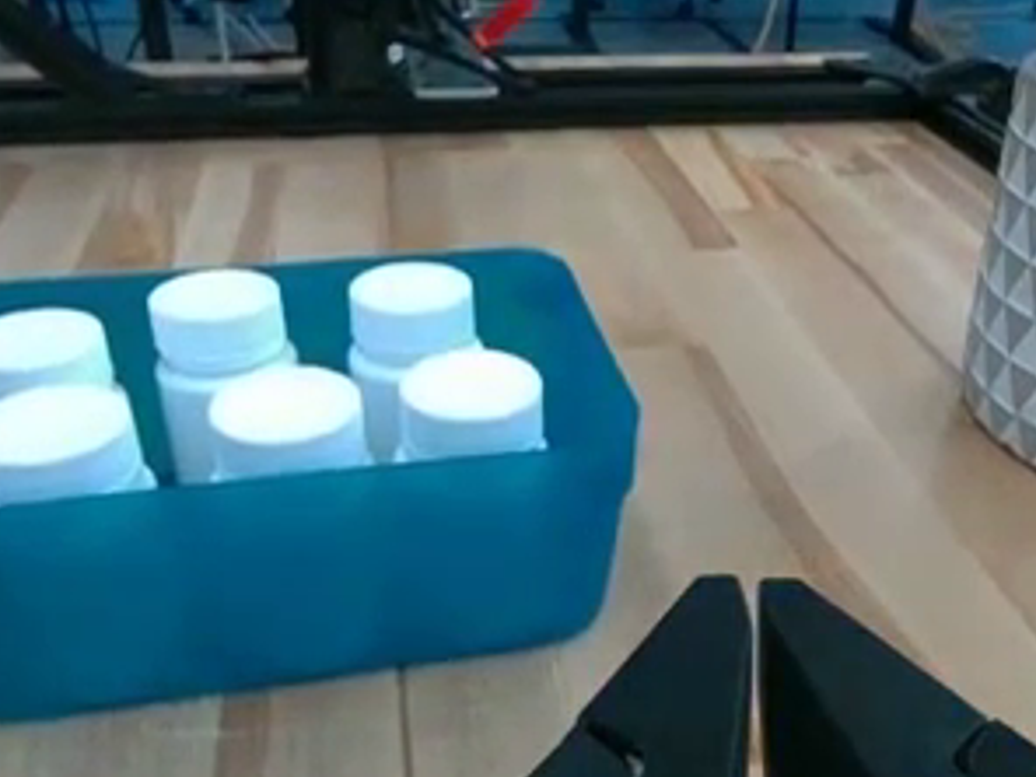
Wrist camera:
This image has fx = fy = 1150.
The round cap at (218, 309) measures 34 mm across.
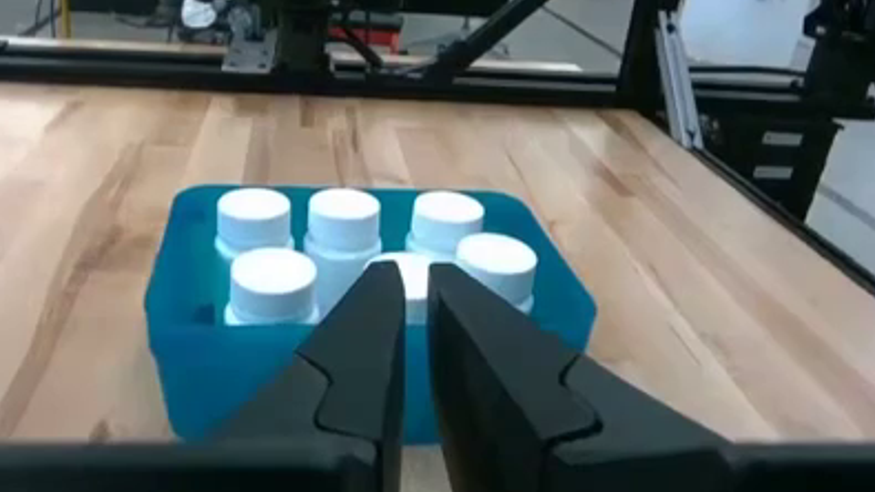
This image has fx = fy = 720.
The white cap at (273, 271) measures 32 mm across.
